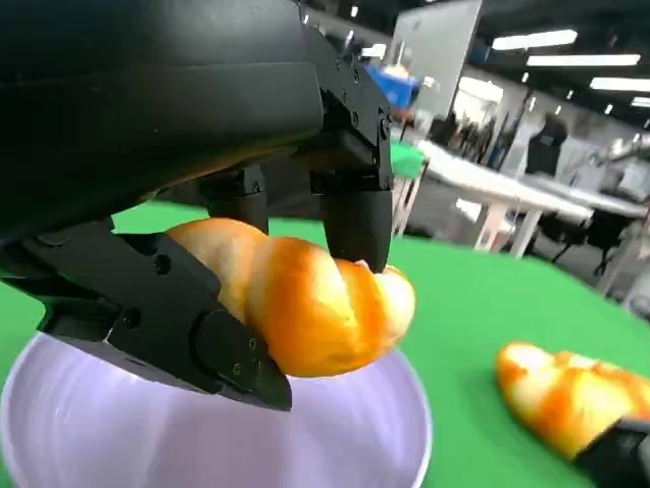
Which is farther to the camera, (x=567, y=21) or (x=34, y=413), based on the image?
(x=567, y=21)

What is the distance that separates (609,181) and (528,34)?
9.318 ft

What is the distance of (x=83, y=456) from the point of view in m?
0.16

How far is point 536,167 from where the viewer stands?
10.355 feet

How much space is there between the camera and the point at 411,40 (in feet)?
4.96

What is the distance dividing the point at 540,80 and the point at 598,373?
555.8 centimetres

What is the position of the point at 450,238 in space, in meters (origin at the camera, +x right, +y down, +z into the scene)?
(0.781, -0.035, 2.493)

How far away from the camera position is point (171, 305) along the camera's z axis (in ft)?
0.29

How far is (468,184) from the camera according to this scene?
47.23 inches

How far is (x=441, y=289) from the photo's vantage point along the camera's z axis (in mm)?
440

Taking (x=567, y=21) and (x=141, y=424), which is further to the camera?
(x=567, y=21)

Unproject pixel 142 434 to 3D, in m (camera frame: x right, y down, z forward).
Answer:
(-0.083, 0.087, 0.182)

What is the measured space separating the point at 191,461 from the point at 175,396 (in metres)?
0.04

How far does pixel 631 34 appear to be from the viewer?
4.32m

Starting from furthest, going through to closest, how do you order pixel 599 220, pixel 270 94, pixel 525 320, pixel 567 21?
pixel 567 21, pixel 599 220, pixel 525 320, pixel 270 94

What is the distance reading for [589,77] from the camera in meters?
4.61

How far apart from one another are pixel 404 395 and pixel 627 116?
225.97 inches
